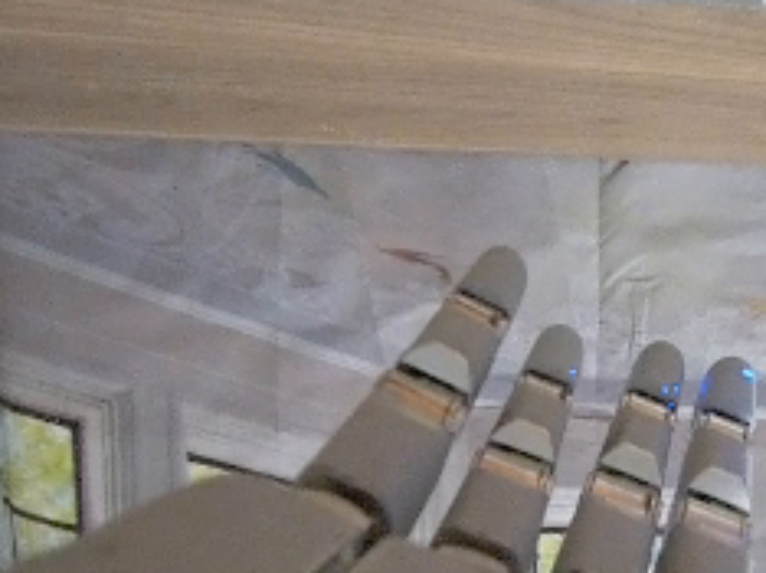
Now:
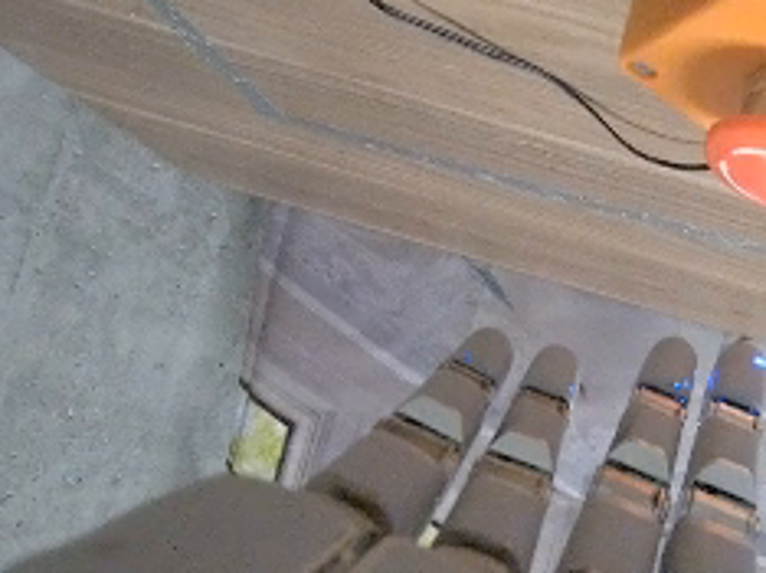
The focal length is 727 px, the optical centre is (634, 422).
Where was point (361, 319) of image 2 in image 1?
[127, 261]
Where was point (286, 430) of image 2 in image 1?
[70, 433]
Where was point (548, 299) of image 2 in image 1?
[372, 172]
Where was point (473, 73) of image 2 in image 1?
out of view
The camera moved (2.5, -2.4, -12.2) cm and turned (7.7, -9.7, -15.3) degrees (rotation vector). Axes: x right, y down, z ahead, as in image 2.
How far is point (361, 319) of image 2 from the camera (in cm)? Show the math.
Same point in image 1: (127, 261)
Lens distortion: small, but non-square pixels can throw off triangulation
Depth ≈ 76.3 cm
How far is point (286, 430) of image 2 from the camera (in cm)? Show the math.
Same point in image 1: (70, 433)
Lens distortion: small
Corrected for the turn = (70, 433) rotated by (-7.7, 9.7, 15.3) degrees = (248, 405)
Shift in x = 248 - 286 = -38 px
Pixels from centre = 248 - 634 = -386 px
Depth = (focal length · move right - pixels from centre · move ahead) / shift = (727 · 2.5 - (-386) · (-12.2)) / (-38) = (1817.5 - 4709.2) / (-38) = -2891.7 / (-38) = 76.1 cm
